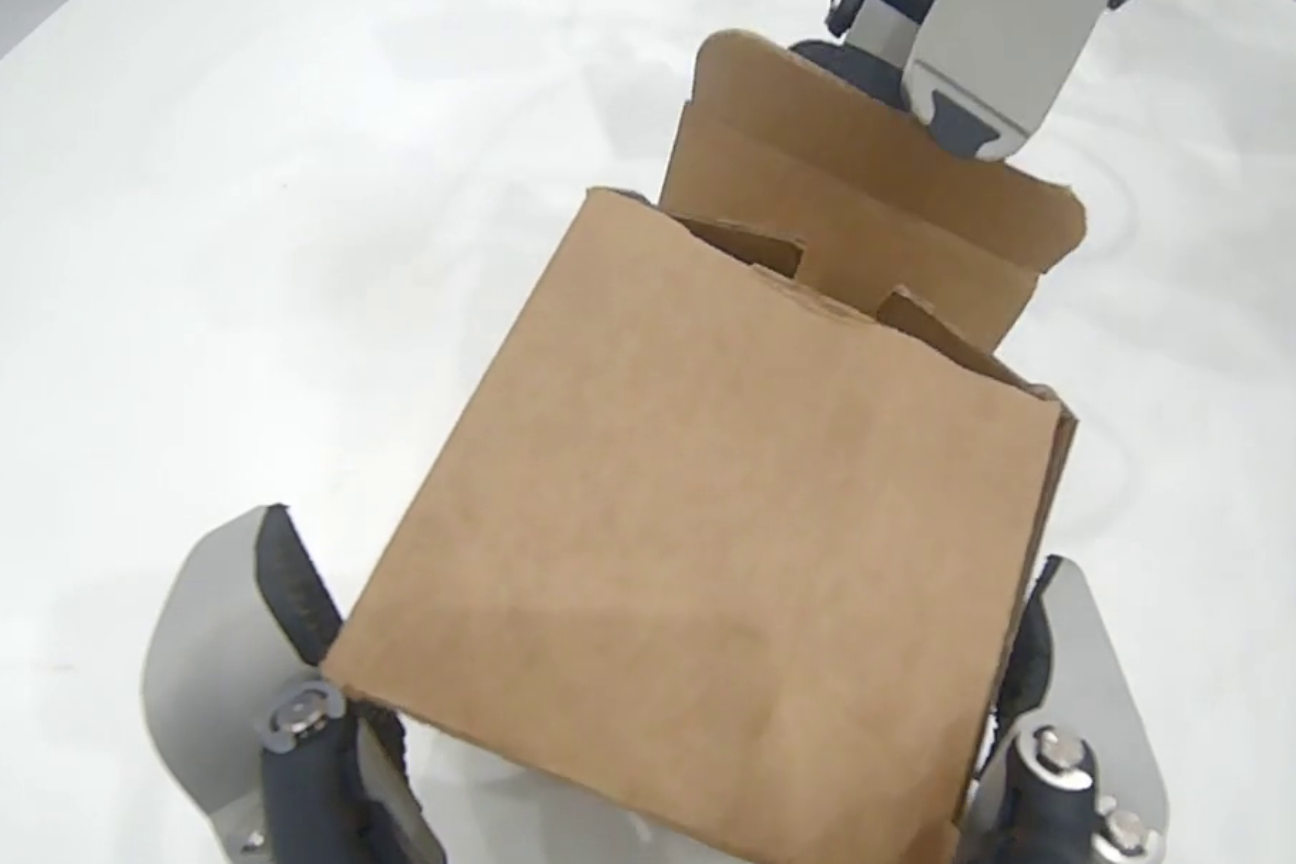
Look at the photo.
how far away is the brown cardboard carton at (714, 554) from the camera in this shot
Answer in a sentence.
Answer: The camera sees the brown cardboard carton at (714, 554) at a depth of 94 millimeters.
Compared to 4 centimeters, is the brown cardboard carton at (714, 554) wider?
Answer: yes
